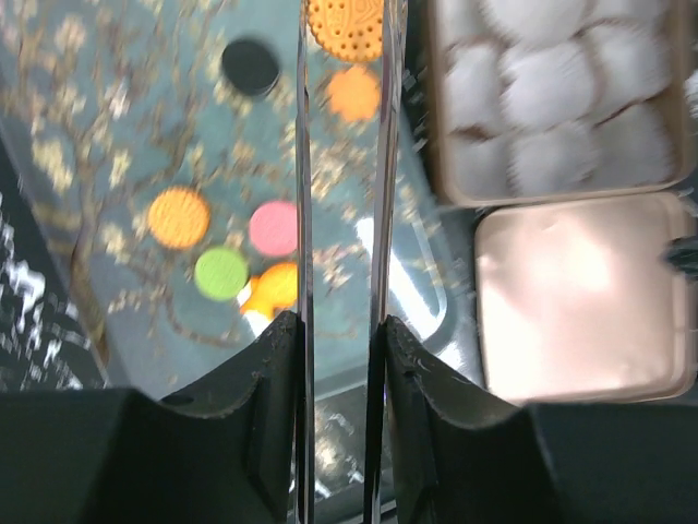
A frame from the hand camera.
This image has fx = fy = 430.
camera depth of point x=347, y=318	15 inches.
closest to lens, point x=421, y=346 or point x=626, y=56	Point x=421, y=346.
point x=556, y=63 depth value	13 inches.
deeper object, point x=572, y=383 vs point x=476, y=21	Point x=572, y=383.
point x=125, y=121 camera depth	14 inches.
